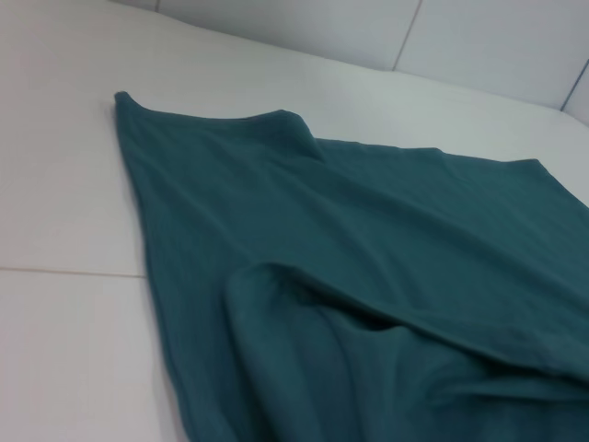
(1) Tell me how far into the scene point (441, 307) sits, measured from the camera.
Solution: 38.3 cm.
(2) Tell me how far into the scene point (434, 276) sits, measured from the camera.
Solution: 41.4 cm.
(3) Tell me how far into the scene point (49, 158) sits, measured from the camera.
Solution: 39.5 cm.
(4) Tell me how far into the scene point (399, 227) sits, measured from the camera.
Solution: 46.2 cm.
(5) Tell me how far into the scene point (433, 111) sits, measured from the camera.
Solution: 80.9 cm.
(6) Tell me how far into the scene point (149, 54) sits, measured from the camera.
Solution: 64.2 cm.
